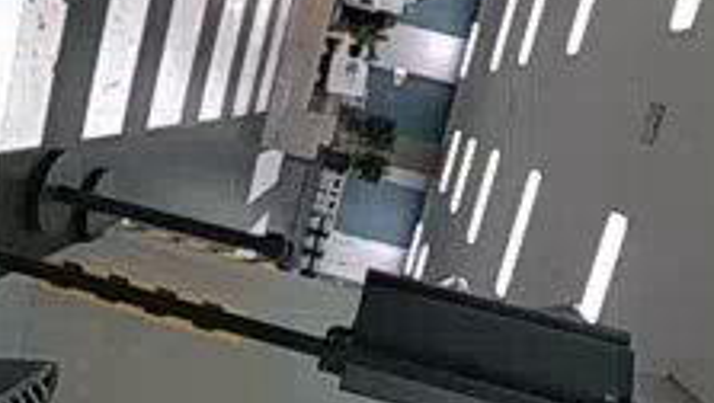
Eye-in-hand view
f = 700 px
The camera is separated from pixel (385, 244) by 12.373 m.
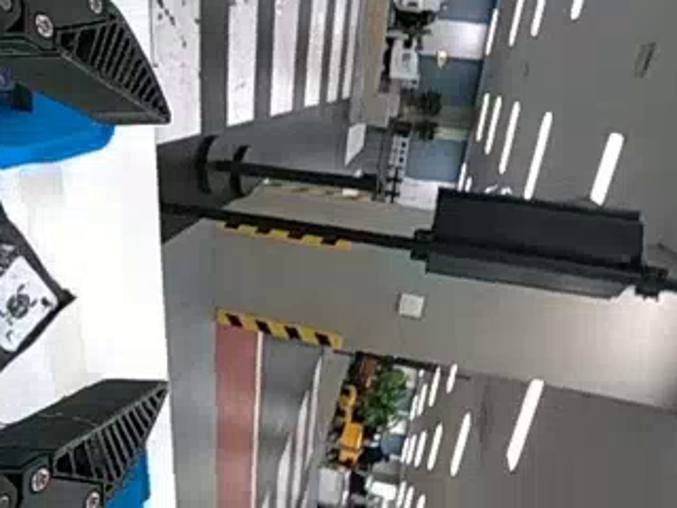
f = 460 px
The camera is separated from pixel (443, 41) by 11.816 m.
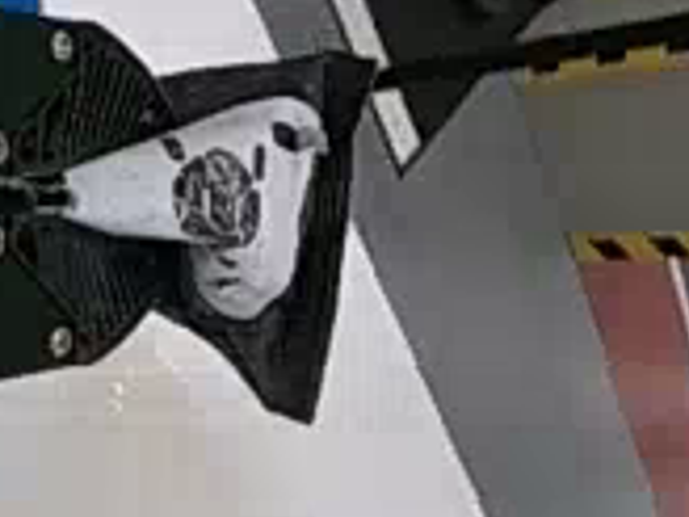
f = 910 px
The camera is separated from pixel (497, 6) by 2.416 m.
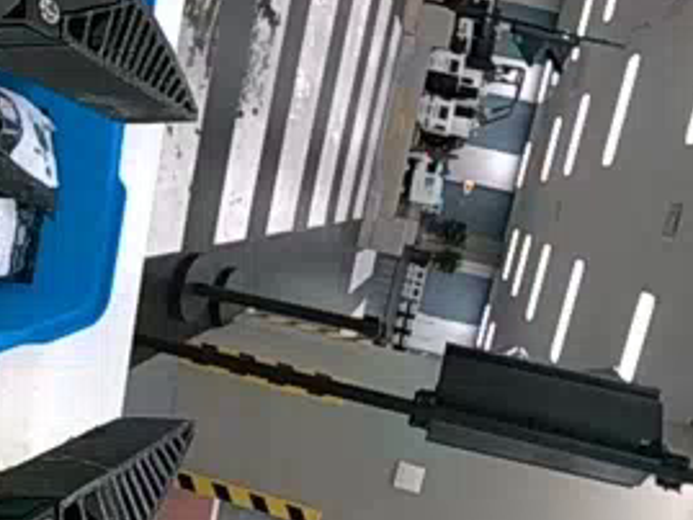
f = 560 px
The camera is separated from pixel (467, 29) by 9.100 m.
